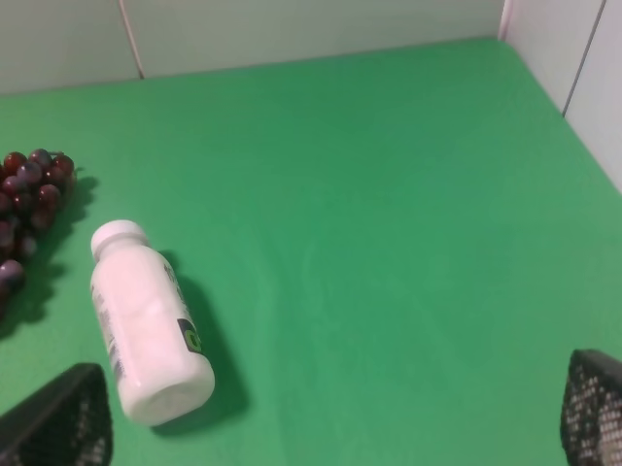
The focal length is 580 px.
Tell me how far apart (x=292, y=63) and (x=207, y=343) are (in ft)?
1.238

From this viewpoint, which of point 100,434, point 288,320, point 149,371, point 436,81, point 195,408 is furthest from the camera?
point 436,81

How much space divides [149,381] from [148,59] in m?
0.410

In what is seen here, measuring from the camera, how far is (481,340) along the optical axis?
1.354 ft

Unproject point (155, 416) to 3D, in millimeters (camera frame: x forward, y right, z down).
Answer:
(362, -94, 110)

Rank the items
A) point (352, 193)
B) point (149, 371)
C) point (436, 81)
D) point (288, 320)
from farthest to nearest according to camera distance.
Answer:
point (436, 81) → point (352, 193) → point (288, 320) → point (149, 371)

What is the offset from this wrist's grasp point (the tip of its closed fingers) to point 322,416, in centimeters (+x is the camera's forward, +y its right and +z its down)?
(25.7, 0.4, 8.5)

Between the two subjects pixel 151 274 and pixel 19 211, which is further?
pixel 19 211

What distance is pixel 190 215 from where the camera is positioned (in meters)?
0.507

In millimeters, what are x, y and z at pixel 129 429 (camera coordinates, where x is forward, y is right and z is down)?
(375, -114, 122)

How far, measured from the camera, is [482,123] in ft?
1.915

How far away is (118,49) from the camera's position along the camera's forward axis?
2.044 ft

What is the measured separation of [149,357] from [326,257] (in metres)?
0.168

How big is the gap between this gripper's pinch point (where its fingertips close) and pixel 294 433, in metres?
0.268

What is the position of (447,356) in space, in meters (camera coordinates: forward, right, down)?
(0.405, 0.095, 0.082)

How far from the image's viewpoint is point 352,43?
0.670 meters

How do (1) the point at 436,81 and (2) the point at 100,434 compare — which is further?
(1) the point at 436,81

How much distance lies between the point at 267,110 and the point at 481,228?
25.6 centimetres

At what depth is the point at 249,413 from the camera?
0.380 meters

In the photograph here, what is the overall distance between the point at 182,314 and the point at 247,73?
1.190 feet

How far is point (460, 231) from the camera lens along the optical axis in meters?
0.485

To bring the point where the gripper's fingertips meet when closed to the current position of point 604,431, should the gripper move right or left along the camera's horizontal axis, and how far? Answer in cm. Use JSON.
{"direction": "right", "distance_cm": 4.8}

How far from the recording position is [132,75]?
647mm

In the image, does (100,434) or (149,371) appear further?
(149,371)

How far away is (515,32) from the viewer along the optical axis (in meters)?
0.669

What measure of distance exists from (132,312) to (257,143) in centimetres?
25.0

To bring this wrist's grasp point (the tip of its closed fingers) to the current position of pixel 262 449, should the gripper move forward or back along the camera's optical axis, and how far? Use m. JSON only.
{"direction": "forward", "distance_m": 0.244}
